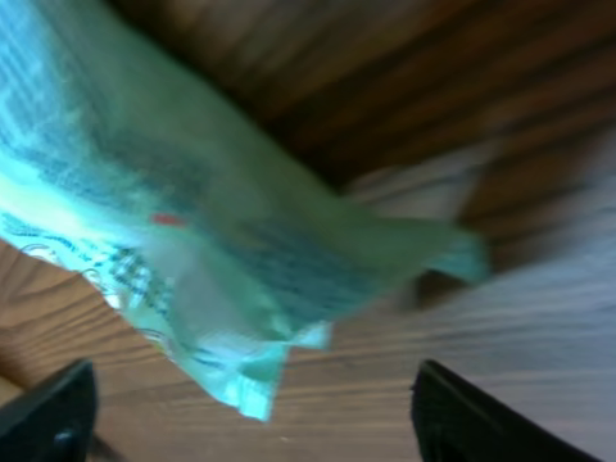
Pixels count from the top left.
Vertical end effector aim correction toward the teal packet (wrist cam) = up
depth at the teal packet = 7.3 cm
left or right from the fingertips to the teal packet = left
